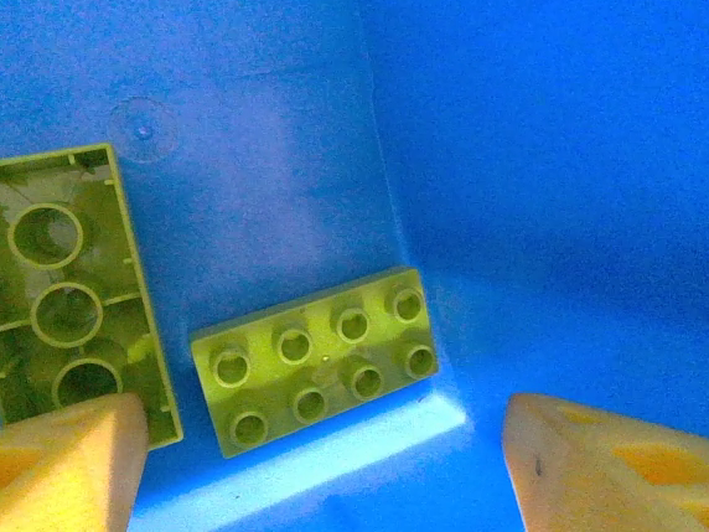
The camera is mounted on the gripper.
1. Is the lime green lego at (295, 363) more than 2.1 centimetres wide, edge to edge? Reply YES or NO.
YES
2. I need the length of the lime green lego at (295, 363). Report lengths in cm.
Approx. 6.2 centimetres
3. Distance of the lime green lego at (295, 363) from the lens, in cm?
Approx. 12.2 centimetres
